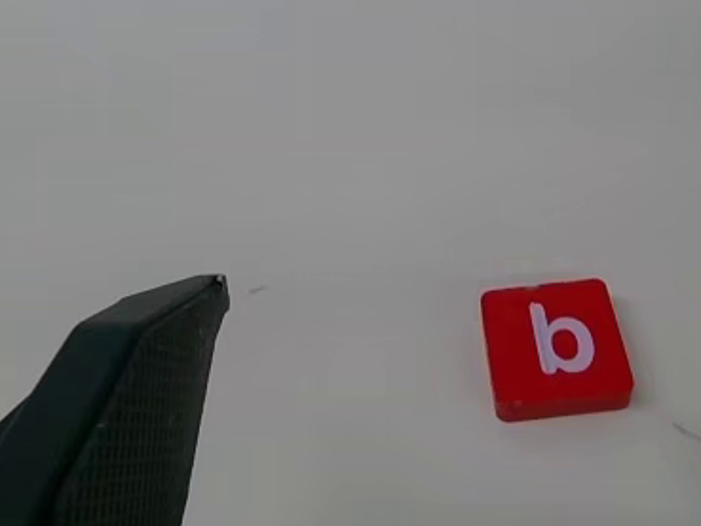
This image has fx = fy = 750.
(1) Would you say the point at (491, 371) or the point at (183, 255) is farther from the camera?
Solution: The point at (183, 255), by depth.
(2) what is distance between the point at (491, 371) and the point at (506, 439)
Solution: That's roughly 15 millimeters.
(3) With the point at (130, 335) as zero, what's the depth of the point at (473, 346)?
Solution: 107 millimeters farther.
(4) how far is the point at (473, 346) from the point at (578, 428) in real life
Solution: The distance is about 32 millimeters.
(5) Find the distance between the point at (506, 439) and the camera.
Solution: Estimated at 167 millimeters.
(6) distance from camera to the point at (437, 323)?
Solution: The depth is 189 millimeters.
